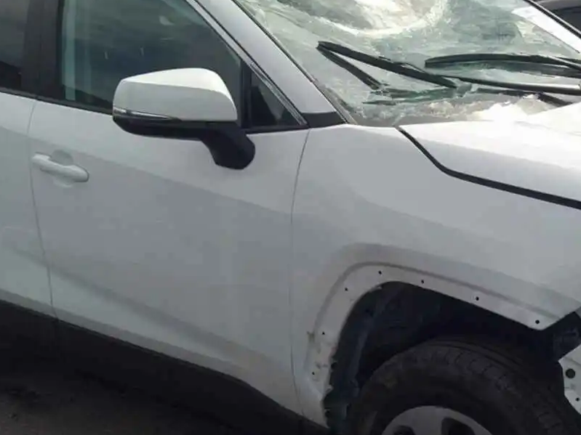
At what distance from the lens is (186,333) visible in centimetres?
331

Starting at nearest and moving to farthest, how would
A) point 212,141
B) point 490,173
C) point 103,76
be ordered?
point 490,173 → point 212,141 → point 103,76

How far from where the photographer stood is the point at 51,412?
4485 millimetres

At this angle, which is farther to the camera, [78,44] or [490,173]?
[78,44]

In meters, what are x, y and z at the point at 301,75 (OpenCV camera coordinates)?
(0.03, -0.39, 3.03)

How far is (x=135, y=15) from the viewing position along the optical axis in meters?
3.55

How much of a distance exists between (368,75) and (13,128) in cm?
132

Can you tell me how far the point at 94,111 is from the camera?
3558 millimetres

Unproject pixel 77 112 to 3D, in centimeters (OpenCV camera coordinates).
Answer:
(-67, -33, 360)

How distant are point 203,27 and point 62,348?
49.9 inches

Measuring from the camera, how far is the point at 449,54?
3.37m

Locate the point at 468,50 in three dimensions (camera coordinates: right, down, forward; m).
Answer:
(0.56, -0.53, 3.45)

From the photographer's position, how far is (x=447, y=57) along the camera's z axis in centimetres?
334

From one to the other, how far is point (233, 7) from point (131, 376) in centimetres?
123

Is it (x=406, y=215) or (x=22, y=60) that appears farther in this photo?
(x=22, y=60)

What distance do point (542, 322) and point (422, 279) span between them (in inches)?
13.9

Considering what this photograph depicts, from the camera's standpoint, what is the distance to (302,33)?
10.5 ft

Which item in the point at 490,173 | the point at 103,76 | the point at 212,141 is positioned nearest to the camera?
the point at 490,173

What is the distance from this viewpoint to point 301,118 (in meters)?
2.96

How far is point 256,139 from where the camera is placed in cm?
303

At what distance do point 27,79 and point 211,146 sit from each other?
1040mm

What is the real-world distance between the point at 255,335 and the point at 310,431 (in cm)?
31

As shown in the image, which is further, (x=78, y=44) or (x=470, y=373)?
(x=78, y=44)
